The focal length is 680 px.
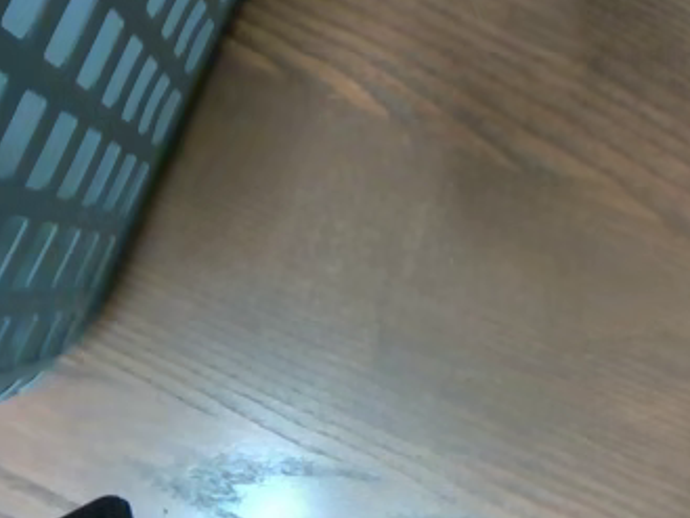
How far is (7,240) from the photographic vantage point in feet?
0.765

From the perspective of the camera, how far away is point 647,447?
0.349 meters

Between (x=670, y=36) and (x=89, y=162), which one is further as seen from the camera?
(x=670, y=36)

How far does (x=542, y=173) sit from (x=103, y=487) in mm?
285

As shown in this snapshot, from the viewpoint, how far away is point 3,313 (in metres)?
0.255

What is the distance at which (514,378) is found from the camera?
0.358 m

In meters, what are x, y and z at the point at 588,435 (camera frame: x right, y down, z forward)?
(0.133, 0.096, 0.352)

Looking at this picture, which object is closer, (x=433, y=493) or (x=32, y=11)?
(x=32, y=11)

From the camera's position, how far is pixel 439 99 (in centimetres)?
37.1

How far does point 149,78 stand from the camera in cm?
28.5

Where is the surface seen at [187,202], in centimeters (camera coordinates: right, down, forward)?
(-8.0, -2.9, 37.8)

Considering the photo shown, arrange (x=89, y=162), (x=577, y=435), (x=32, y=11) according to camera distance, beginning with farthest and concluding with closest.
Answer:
(x=577, y=435), (x=89, y=162), (x=32, y=11)

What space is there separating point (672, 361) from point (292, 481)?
8.52 inches

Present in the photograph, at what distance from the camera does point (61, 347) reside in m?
0.350

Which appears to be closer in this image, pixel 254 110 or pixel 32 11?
pixel 32 11

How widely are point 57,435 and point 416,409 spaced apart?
0.610 feet

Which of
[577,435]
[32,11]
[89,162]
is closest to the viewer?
[32,11]

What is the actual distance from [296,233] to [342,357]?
0.070m

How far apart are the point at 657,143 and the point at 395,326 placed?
0.177 metres

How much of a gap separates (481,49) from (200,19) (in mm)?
148

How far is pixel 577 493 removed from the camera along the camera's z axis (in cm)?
35.1

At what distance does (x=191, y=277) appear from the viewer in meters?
0.375

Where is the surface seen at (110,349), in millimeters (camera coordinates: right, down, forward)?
(-120, 48, 376)
